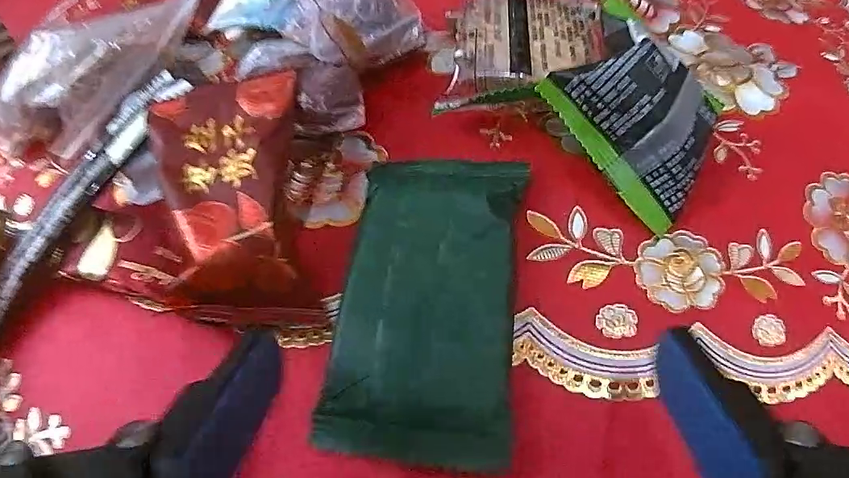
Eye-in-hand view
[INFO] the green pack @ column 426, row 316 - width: 48 mm
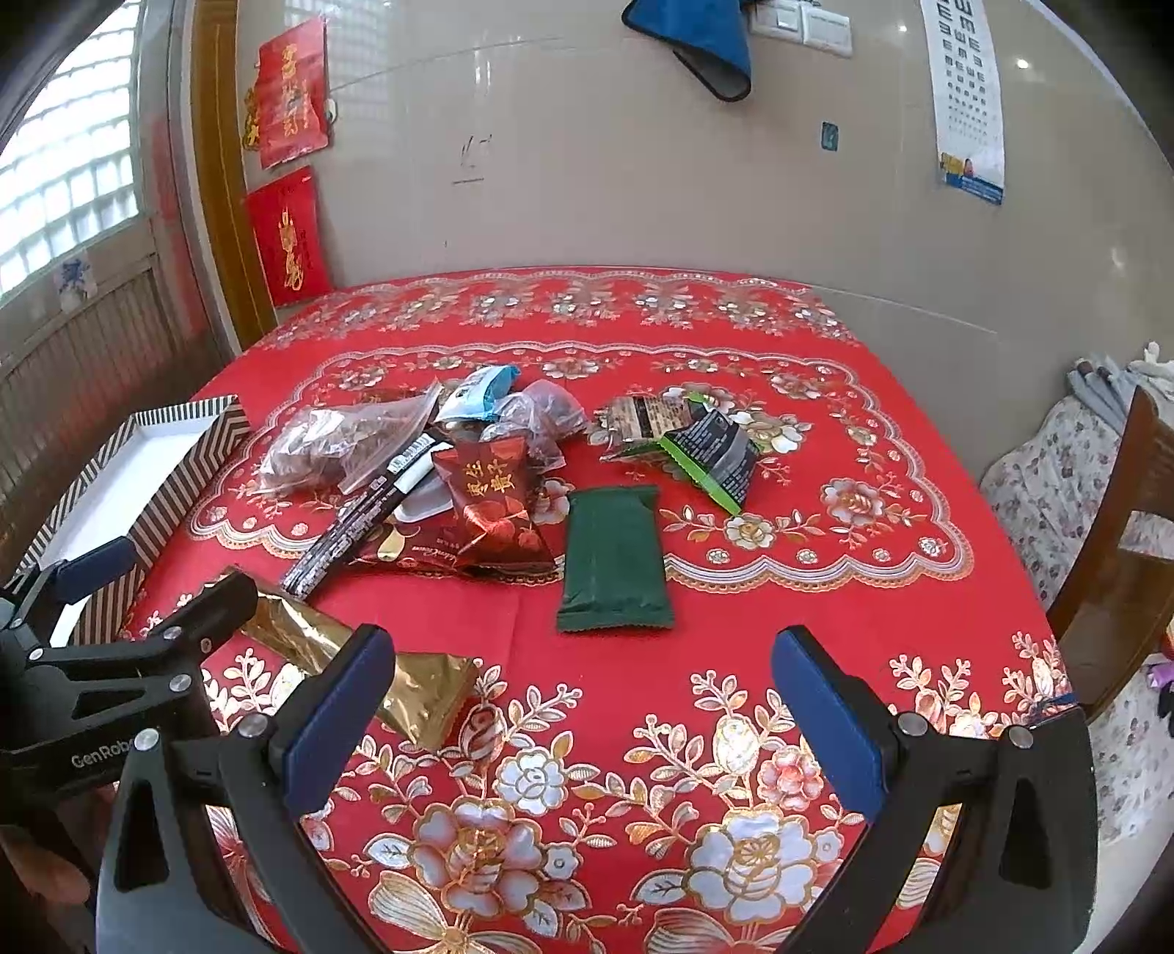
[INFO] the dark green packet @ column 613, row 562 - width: 48 mm
